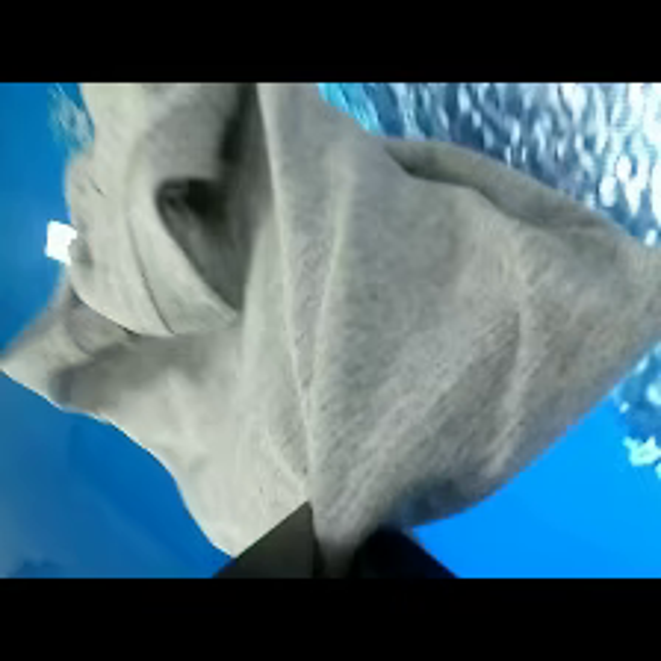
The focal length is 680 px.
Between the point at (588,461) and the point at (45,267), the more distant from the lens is the point at (45,267).
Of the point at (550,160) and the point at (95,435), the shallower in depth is the point at (550,160).
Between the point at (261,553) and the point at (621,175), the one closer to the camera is the point at (261,553).
